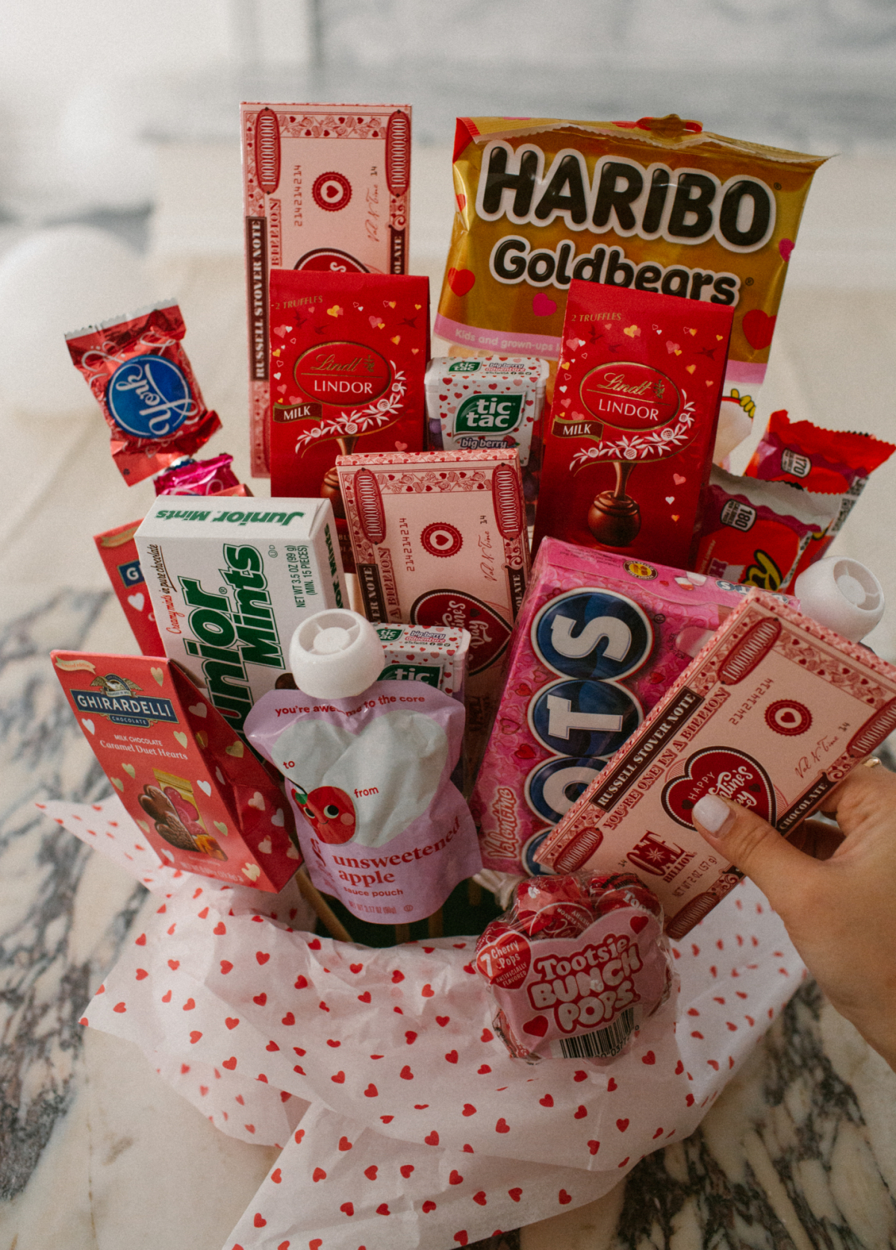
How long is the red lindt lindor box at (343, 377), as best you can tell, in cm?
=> 12.0
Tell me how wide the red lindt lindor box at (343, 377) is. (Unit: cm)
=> 6.4
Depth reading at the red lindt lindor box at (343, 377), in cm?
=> 44.1
